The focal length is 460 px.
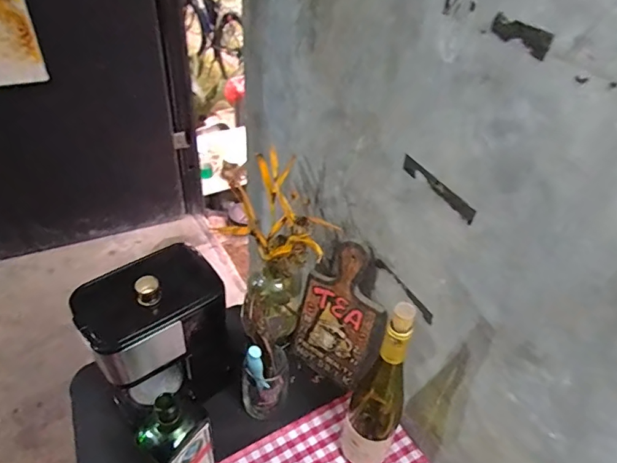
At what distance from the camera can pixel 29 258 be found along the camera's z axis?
6.531 feet

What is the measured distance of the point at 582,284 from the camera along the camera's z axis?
41.8cm

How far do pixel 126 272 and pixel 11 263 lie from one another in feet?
5.47

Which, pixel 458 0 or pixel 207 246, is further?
pixel 207 246

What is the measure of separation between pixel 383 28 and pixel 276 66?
0.31m

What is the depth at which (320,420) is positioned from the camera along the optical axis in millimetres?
784

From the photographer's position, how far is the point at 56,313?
1.75 meters

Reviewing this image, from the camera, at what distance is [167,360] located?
653 millimetres

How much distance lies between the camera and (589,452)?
469 millimetres

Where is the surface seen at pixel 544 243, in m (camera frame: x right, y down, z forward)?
(0.220, 0.011, 0.440)

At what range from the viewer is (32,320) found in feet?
5.67

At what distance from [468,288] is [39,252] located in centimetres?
204.8

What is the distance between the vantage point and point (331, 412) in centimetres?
79.3

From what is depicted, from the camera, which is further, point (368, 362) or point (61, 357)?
point (61, 357)

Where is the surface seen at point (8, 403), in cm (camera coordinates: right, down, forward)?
(-101.0, 58.0, 148.6)

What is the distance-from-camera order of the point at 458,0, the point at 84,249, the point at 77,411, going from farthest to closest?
1. the point at 84,249
2. the point at 77,411
3. the point at 458,0

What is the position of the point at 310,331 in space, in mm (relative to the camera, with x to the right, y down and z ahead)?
(4, 181, 825)

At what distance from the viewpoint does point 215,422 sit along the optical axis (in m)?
0.79

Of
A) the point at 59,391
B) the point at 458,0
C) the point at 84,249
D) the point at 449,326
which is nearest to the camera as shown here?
the point at 458,0

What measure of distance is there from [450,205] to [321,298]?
0.32m

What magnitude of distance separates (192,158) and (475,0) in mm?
1890

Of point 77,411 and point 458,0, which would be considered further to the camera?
point 77,411

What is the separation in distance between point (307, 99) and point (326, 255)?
0.28m
